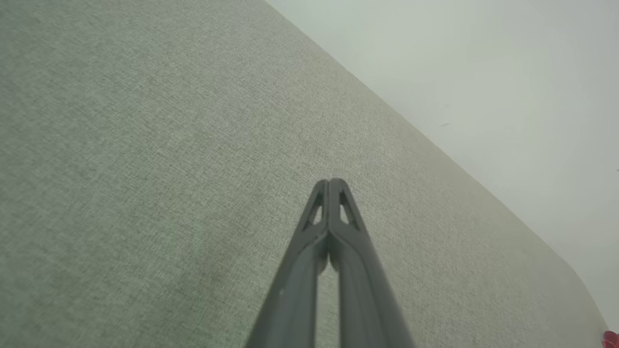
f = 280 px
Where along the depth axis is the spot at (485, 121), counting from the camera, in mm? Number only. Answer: 601
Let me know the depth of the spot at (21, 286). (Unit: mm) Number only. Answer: 112
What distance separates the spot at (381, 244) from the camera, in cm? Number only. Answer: 22.0
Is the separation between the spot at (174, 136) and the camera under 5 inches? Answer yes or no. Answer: No.
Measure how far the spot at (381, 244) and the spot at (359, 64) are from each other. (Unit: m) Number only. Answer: 0.481
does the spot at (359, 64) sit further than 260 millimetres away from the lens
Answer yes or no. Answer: Yes.
